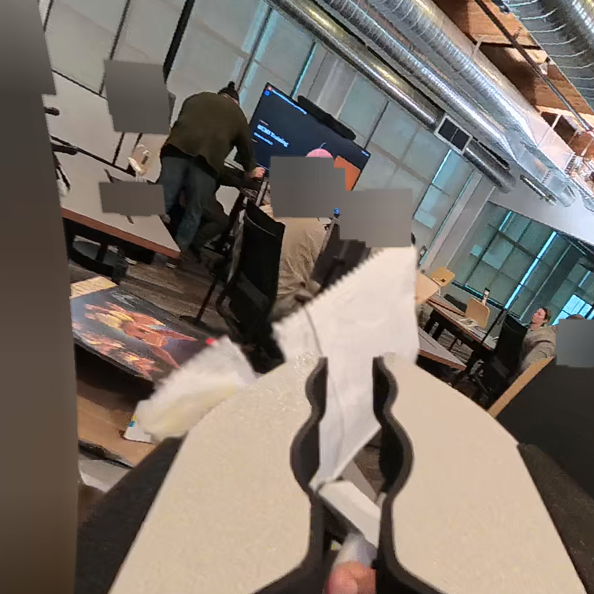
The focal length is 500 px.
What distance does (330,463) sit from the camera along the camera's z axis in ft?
0.624

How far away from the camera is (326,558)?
23.9cm

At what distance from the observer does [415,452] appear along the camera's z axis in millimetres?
87

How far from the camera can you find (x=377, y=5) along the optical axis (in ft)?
16.727

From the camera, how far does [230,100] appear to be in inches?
162.10

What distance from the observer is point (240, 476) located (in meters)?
0.084

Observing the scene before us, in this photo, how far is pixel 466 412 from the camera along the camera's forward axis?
0.098 meters

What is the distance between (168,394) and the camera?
5.91 inches

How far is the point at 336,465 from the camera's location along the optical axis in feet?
0.643
